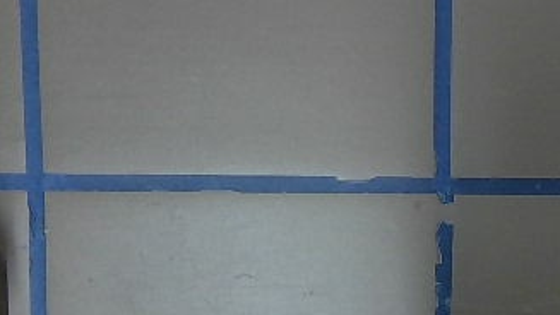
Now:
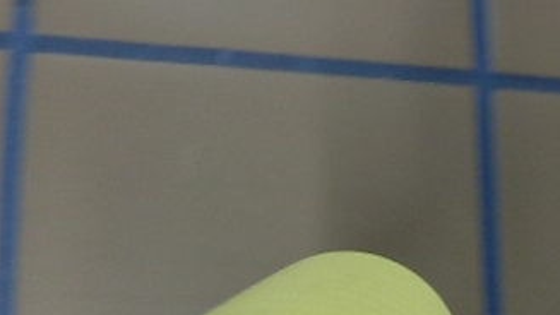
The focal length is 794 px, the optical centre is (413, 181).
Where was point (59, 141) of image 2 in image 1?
out of view
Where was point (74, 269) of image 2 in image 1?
out of view
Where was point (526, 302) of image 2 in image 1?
out of view
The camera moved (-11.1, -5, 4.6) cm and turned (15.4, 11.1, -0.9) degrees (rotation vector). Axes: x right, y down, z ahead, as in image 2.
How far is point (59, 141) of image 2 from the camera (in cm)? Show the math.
Same point in image 1: out of view, so can't triangulate
Estimated depth ~ 38.6 cm
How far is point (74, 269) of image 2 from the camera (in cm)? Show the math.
Same point in image 1: out of view, so can't triangulate
Estimated depth ~ 37.8 cm
